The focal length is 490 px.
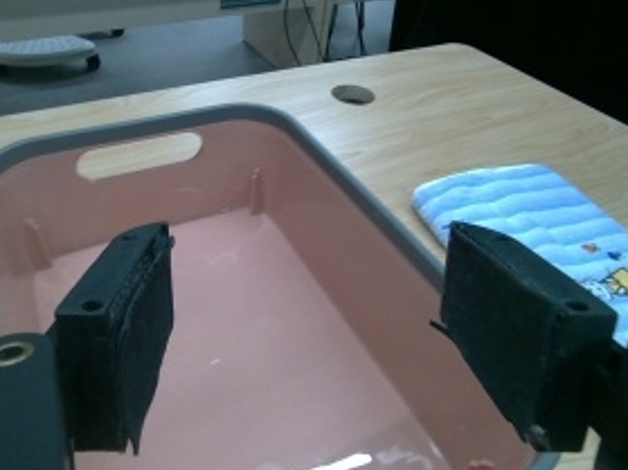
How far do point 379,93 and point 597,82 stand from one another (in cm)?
85.9

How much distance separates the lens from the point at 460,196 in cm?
39.5

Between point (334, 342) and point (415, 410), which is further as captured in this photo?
point (334, 342)

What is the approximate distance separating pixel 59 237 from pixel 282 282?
0.15m

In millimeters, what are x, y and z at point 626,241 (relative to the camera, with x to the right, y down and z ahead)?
(228, 5, 387)

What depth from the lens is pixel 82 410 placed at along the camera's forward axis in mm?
69

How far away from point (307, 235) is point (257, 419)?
0.409 feet

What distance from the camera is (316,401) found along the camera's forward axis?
10.61 inches

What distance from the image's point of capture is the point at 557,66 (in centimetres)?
126.2

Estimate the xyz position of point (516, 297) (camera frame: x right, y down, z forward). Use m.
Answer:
(0.032, 0.010, 0.082)

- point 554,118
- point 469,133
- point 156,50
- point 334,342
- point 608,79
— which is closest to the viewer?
point 334,342

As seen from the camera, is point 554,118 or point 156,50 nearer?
point 554,118

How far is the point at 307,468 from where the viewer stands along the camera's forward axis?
24.2cm

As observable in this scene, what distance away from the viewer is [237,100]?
1.702 ft

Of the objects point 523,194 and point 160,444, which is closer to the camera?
point 160,444

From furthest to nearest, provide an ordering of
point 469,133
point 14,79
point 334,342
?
point 14,79 → point 469,133 → point 334,342

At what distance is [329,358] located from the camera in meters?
0.29

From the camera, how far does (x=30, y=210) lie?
28.6 centimetres

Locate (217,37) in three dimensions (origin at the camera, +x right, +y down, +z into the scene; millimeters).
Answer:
(-431, -877, 2114)

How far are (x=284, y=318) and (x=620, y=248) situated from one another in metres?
0.25

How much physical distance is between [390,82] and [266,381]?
430mm

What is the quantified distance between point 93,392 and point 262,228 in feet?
0.98

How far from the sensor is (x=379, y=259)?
26.8 centimetres
